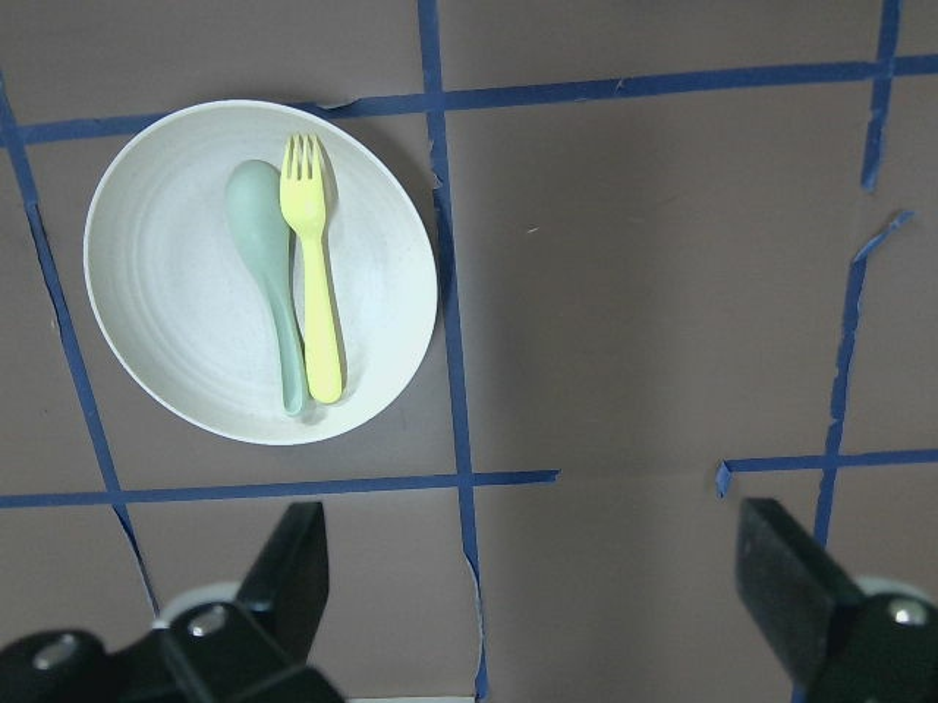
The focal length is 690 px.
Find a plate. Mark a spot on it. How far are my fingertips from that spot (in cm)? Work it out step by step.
Where the fingertips would meet: at (530, 515), depth ~ 15.9 cm
Plate: at (161, 293), depth ~ 40.6 cm
Ahead = object depth - fingertip depth = 40.6 - 15.9 = 24.7 cm
Right of the fingertips ~ -20.1 cm
Down from the fingertips ~ -7.2 cm
Distance = sqrt(ahead**2 + right**2 + down**2) = sqrt(24.7**2 + (-20.1)**2 + (-7.2)**2) = 32.6 cm
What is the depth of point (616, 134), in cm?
37.6
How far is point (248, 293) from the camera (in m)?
0.411
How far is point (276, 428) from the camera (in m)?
0.422
